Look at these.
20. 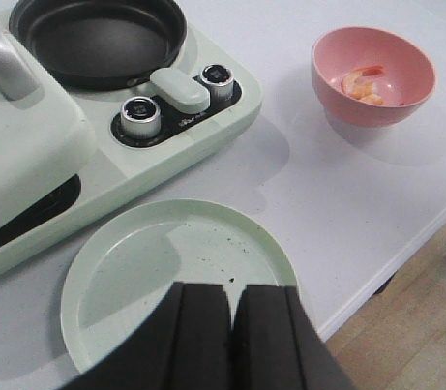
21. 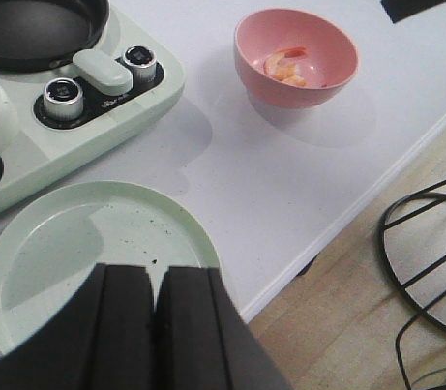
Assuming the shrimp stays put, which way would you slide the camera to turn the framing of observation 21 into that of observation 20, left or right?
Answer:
Left
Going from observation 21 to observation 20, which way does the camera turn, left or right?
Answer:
Left
